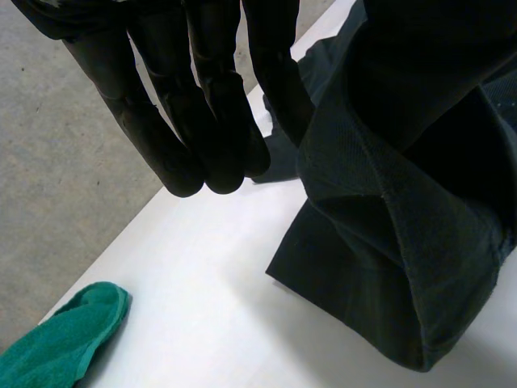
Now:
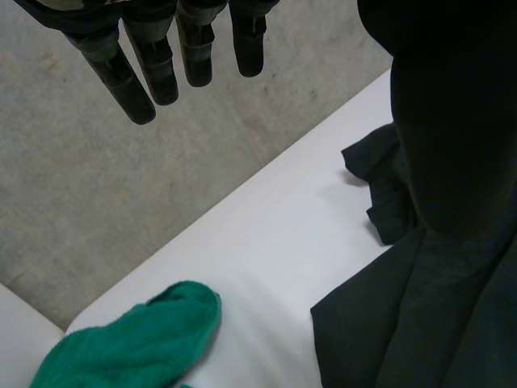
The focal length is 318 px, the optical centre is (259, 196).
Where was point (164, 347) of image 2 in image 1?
[46, 367]
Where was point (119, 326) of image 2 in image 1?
[14, 350]
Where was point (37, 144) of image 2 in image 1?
out of view
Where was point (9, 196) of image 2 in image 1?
out of view
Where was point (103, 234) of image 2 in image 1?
[31, 249]
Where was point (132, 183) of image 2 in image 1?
[50, 188]
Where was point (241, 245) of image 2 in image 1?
[163, 231]
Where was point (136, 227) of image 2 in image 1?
[68, 235]
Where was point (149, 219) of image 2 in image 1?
[81, 224]
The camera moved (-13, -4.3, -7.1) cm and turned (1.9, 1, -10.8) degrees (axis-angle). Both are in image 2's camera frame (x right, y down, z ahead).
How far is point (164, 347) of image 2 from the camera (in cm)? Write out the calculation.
In image 1: (46, 367)
Lens distortion: small
With the camera's turn undone = (46, 367) rotated by (-1.9, -1, 10.8) degrees = (4, 338)
Shift in x = 4 − 164 = -160 px
Pixels from centre = 4 − 259 = -255 px
Depth = (focal length × move right − pixels from centre × move ahead) / shift = (318 × (-13) − (-255) × (-7.1)) / (-160) = (-4134 − 1810.5) / (-160) = -5944.5 / (-160) = 37.2 cm
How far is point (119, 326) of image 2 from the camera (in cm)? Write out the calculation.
In image 1: (14, 350)
Lens distortion: small
With the camera's turn undone = (14, 350) rotated by (-1.9, -1, 10.8) degrees = (-25, 315)
Shift in x = -25 − 119 = -144 px
Pixels from centre = -25 − 259 = -284 px
Depth = (focal length × move right − pixels from centre × move ahead) / shift = (318 × (-13) − (-284) × (-7.1)) / (-144) = (-4134 − 2016.4) / (-144) = -6150.4 / (-144) = 42.7 cm
